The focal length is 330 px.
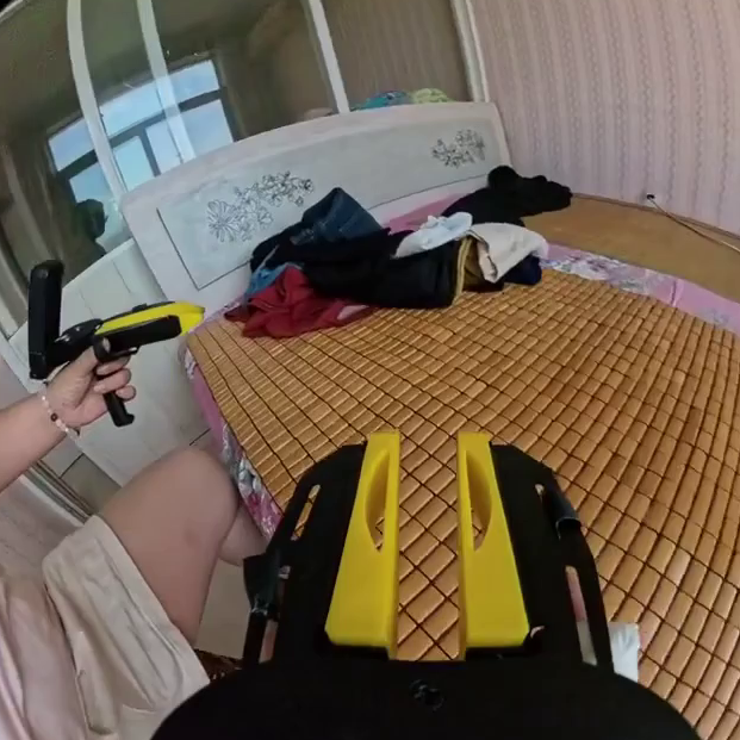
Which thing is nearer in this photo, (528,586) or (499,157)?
(528,586)

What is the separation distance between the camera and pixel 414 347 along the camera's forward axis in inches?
22.02

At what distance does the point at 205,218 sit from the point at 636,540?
1165mm

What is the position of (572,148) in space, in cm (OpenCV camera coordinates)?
(85.0, -106.1, 117.9)

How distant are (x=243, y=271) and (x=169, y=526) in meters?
0.821

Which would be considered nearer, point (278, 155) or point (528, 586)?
point (528, 586)

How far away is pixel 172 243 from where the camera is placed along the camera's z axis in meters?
0.860

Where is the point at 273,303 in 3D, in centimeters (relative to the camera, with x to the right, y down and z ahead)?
(-22.1, -15.5, 75.8)

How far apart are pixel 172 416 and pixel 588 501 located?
47.13 inches

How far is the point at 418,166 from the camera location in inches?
47.08

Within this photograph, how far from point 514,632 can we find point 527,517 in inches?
1.20

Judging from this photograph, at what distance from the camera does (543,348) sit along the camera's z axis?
0.482 meters

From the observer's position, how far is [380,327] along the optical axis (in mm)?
641

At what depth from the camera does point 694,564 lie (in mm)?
173

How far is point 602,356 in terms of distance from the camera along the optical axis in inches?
17.03

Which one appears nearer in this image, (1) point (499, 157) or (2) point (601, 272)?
(2) point (601, 272)

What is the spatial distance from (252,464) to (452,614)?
12.91 inches

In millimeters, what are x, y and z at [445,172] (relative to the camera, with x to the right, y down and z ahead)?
(279, -838, 1269)

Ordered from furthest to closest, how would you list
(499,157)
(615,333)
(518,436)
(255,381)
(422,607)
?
(499,157), (255,381), (615,333), (518,436), (422,607)

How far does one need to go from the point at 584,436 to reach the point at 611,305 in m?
0.366

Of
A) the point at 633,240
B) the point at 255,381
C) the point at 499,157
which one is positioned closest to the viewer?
the point at 255,381

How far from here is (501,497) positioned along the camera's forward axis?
7.8 centimetres

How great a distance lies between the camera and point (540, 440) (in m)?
0.348
